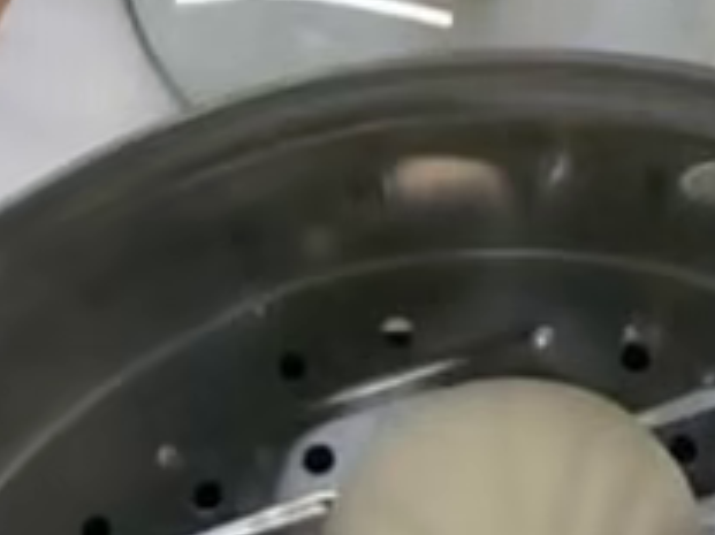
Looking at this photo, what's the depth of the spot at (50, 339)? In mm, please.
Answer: That's 227 millimetres.
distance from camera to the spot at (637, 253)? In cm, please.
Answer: The spot at (637, 253) sits about 24.4 centimetres away.
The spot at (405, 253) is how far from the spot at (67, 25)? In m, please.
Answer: Looks like 0.268 metres.
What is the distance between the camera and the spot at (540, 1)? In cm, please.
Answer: The depth is 44.2 centimetres.
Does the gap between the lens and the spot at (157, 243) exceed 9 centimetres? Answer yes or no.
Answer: Yes.
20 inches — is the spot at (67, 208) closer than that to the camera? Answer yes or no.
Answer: Yes.
